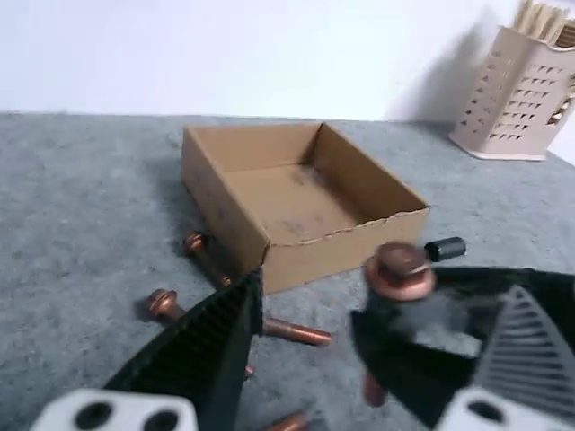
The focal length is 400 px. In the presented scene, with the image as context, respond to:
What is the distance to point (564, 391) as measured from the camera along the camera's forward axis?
79mm

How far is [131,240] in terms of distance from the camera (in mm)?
344

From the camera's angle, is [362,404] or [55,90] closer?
[362,404]

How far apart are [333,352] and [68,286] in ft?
0.644

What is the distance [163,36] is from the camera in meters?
0.486

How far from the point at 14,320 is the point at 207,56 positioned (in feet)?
1.251

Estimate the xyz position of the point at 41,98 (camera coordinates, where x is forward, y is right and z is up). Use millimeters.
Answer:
(482, -290, 137)

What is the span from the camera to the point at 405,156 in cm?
59.4

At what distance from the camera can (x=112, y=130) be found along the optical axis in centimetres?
48.8

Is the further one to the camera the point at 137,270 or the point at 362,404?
the point at 137,270

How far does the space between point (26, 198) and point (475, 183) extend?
0.536 meters

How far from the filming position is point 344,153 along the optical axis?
46.9cm

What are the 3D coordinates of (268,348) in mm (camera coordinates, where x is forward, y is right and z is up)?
(283, -13, -94)

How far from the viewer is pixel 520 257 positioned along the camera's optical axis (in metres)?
0.439

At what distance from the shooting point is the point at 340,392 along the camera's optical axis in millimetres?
268

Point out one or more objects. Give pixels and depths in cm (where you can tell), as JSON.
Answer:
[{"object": "box", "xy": [341, 252], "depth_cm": 34.2}, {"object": "held bolt", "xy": [400, 270]}, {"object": "beige slotted holder", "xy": [521, 90]}]

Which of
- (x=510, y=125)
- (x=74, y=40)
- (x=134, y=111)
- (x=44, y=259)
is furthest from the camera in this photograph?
(x=510, y=125)

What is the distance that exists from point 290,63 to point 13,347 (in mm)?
468
